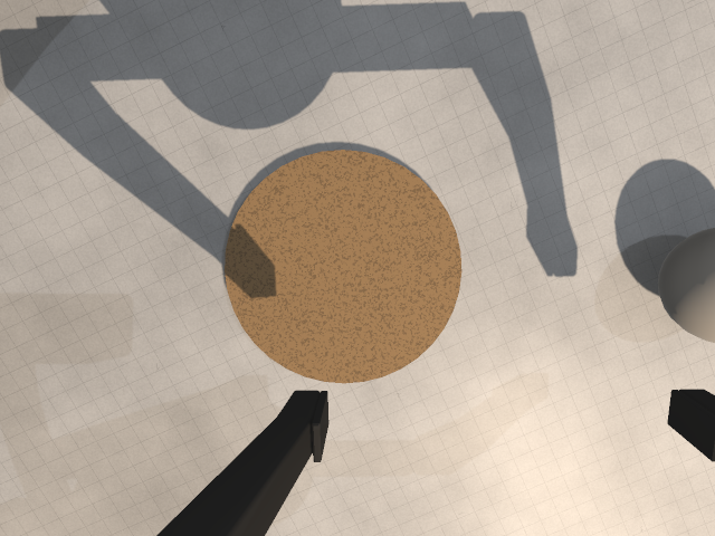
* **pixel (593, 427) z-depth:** 191 millimeters
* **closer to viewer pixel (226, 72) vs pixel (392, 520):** pixel (226, 72)
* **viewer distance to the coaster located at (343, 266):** 177 millimeters
